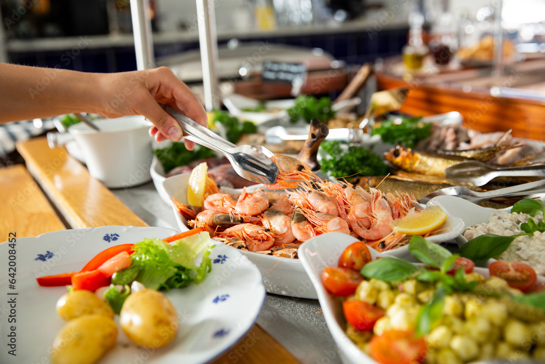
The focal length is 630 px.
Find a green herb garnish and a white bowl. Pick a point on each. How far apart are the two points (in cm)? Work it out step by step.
Green herb garnish: at (350, 161), depth ≈ 95.4 cm
White bowl: at (116, 150), depth ≈ 106.7 cm
Gap in the image plane ≈ 38.3 cm
Depth gap = 106.7 - 95.4 = 11.3 cm
Straight-line distance = √(gap in the image plane² + depth gap²) = √(38.3² + 11.3²) = 39.9 cm
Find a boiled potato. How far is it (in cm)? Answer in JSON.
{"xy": [149, 318], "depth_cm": 56.8}
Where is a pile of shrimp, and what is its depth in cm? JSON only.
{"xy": [299, 213], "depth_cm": 74.8}
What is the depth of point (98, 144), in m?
1.061
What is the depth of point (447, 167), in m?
0.932
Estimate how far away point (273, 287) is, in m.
0.703
